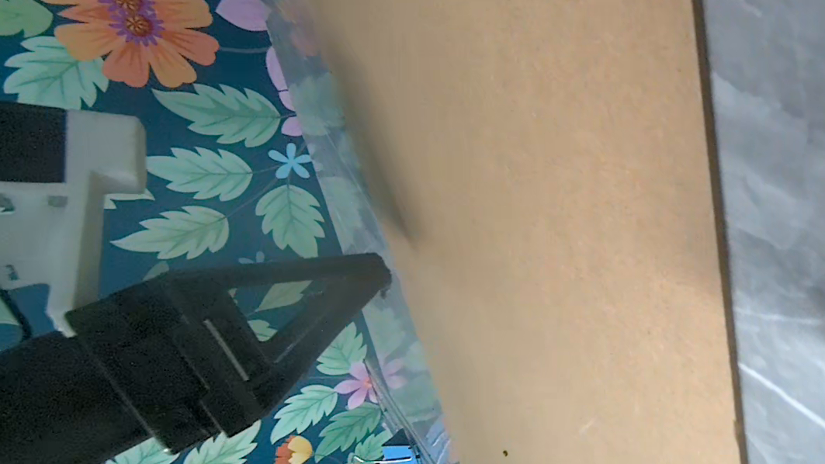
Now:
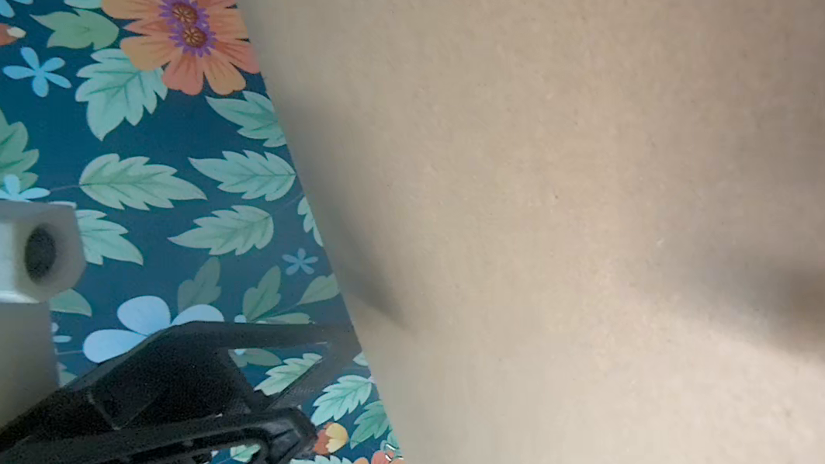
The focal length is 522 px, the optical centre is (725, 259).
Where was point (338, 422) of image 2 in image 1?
[302, 435]
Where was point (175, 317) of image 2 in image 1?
hidden
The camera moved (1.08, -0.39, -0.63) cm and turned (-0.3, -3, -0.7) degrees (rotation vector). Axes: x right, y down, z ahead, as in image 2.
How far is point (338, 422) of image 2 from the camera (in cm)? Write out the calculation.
Same point in image 1: (302, 435)
Lens distortion: small, but non-square pixels can throw off triangulation
Estimated depth ≈ 62.8 cm
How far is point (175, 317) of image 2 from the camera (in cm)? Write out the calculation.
Same point in image 1: hidden, so can't triangulate
Estimated depth ≈ 49.7 cm
